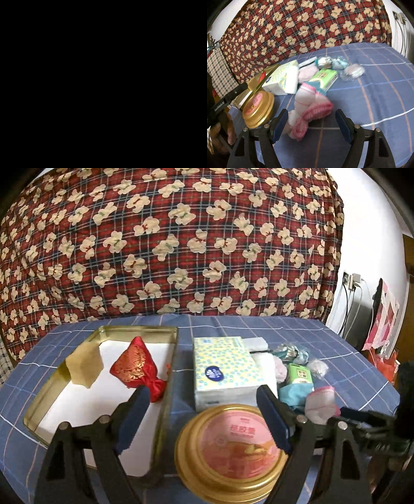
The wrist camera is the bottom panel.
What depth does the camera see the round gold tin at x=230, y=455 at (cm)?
11.0 centimetres or so.
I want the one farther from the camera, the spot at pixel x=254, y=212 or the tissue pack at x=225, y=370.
I'd go with the spot at pixel x=254, y=212.
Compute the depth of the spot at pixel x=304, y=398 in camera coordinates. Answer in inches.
Approximately 8.1 inches.
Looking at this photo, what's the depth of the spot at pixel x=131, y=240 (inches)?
Maybe 13.6 inches.
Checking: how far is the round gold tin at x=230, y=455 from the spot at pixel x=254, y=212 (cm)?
That's roughly 60.8 centimetres.
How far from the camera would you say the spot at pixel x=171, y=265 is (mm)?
Roughly 424 millimetres from the viewpoint.
